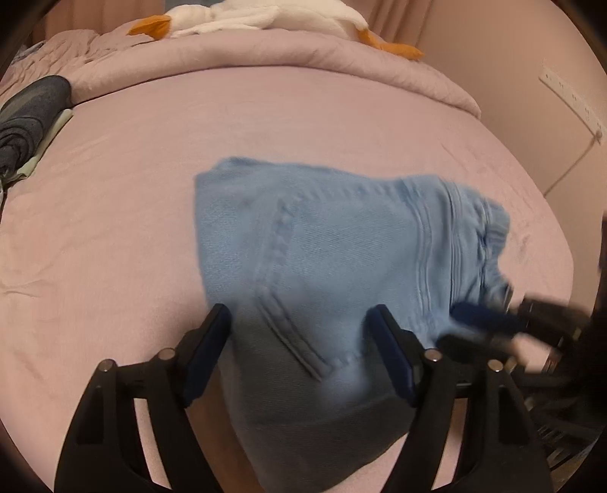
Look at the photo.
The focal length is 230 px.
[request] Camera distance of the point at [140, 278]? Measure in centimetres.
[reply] Around 11.7 centimetres.
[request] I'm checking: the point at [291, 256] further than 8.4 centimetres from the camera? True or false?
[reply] True.
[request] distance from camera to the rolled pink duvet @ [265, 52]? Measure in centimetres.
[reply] Around 32.7 centimetres.
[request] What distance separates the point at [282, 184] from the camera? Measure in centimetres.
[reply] Around 13.7 centimetres.
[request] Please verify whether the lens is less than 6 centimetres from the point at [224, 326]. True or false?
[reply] False.
